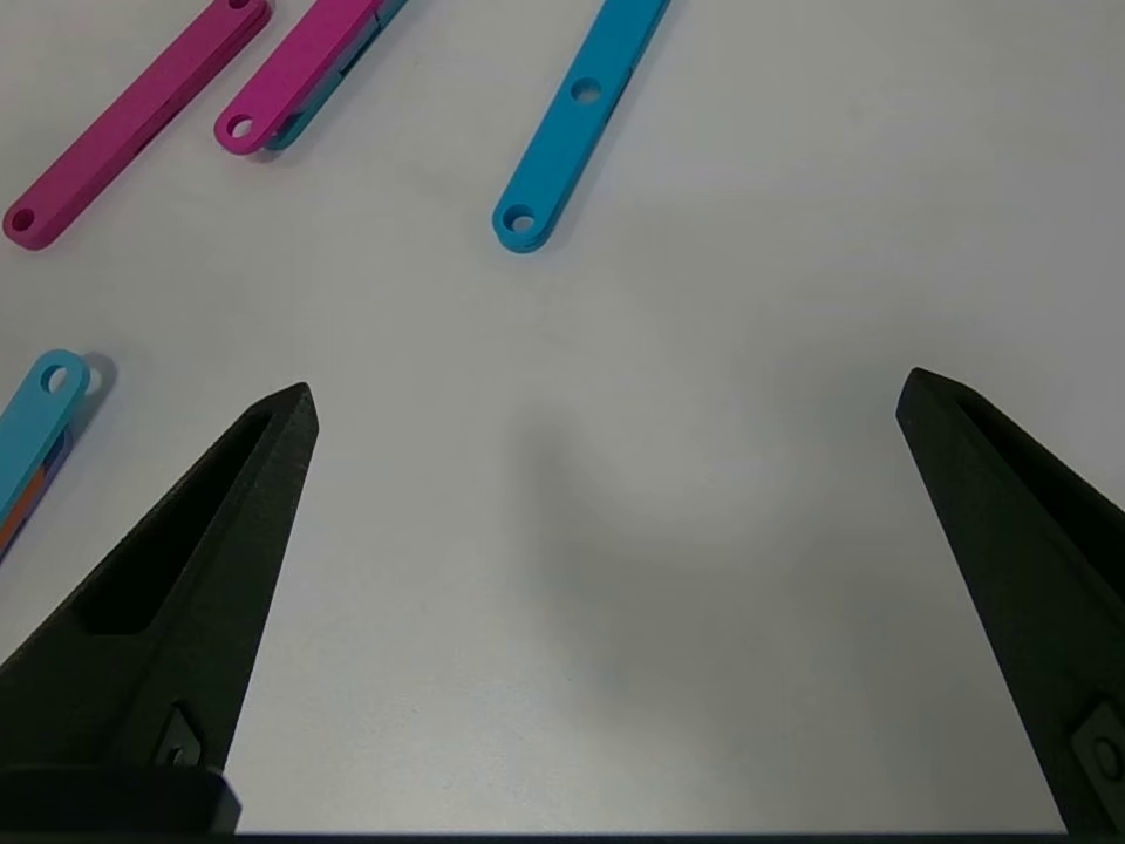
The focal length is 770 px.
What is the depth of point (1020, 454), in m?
0.10
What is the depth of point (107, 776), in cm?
6.2
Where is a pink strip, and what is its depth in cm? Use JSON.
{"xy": [182, 72], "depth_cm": 27.4}
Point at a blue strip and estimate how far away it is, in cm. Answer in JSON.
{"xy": [530, 206], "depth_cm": 23.6}
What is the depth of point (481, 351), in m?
0.23
